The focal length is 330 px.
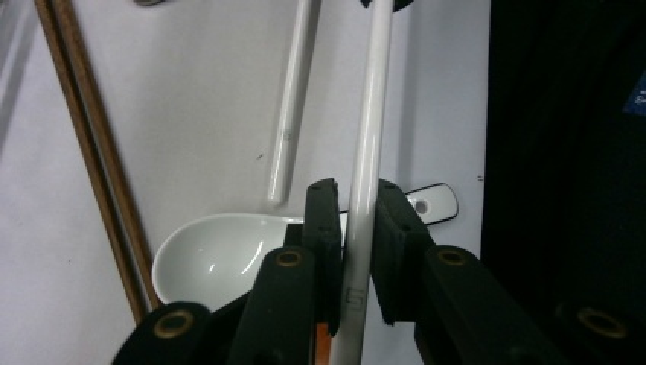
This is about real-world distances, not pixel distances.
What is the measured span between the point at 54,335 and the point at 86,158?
8.3 cm

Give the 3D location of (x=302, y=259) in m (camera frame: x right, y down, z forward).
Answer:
(-0.004, 0.016, 0.070)

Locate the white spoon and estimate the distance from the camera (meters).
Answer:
(221, 257), 0.142 meters

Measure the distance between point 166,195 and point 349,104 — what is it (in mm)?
101

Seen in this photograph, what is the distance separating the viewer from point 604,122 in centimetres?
19.0

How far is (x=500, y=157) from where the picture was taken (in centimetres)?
20.6

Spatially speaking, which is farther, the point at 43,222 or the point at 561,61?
the point at 561,61

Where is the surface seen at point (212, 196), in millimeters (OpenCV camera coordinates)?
(-54, 7, 161)

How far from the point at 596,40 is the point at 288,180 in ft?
0.71

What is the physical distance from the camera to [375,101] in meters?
0.09

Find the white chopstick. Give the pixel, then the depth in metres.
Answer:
(370, 114), 0.091 metres

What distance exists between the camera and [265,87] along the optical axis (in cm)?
17.0

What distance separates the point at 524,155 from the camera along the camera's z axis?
0.20 metres

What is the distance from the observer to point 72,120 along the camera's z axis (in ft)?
0.55

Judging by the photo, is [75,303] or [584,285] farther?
[584,285]

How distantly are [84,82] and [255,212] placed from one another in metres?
0.11

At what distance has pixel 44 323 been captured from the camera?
5.99 inches

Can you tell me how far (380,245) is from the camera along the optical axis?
0.279 feet

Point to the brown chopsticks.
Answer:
(92,152)
